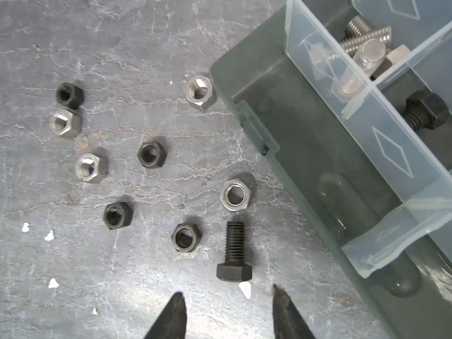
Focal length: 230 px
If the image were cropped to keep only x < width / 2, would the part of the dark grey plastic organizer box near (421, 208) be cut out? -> yes
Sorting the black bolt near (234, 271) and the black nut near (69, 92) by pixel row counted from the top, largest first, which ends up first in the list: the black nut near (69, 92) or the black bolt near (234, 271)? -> the black bolt
